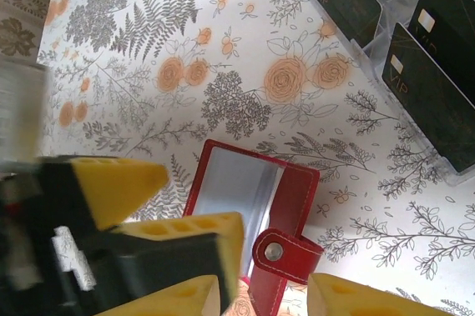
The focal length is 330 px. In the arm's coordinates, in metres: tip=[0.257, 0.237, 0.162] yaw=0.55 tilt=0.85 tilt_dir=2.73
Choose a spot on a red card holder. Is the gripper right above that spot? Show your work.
Red card holder: at (270, 189)
Going straight down, the gripper lands at: (385, 259)
Error right in the image ≈ -0.077 m
Error up in the image ≈ 0.052 m
Image right, in the arm's axes = (cos(yaw), sin(yaw)) = (cos(0.55), sin(0.55)) = (0.853, 0.523)
Image up, in the arm's axes = (-sin(yaw), cos(yaw)) = (-0.523, 0.853)
Move = error right × image right + error up × image up = -0.077 × (0.853, 0.523) + 0.052 × (-0.523, 0.853) = (-0.093, 0.004) m
New position = tip + move = (0.257, 0.237) + (-0.093, 0.004) = (0.164, 0.241) m
Distance to move = √((-0.093)² + 0.004²) = 0.093 m
Lined up (within 0.02 m)? 0.093 ≥ 0.02, so no
